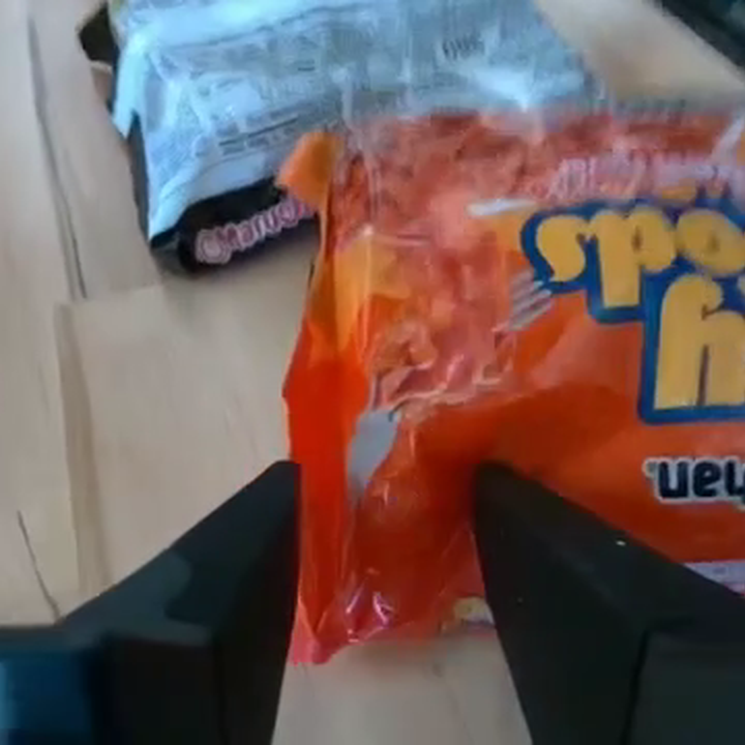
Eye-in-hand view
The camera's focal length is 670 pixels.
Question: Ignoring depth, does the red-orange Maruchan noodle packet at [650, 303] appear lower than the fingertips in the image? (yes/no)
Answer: No.

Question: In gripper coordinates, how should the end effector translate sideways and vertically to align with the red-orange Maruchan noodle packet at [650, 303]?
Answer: Right: 40 millimetres; up: 30 millimetres.

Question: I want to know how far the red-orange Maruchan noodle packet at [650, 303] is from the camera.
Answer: 107 millimetres.

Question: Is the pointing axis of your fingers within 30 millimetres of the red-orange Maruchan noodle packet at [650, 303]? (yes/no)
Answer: No.

